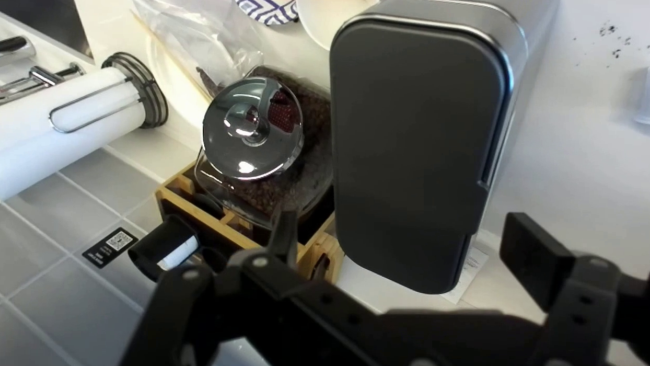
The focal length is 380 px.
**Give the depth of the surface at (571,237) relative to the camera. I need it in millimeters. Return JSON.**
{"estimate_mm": 485}

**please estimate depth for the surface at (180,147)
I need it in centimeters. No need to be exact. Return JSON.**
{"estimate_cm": 85}

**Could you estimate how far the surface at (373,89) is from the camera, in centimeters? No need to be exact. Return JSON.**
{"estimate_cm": 27}

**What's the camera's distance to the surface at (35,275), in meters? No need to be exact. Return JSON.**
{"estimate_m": 0.62}

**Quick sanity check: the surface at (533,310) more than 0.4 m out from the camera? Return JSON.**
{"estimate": true}

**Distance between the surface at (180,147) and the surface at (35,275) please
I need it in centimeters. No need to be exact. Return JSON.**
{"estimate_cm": 36}

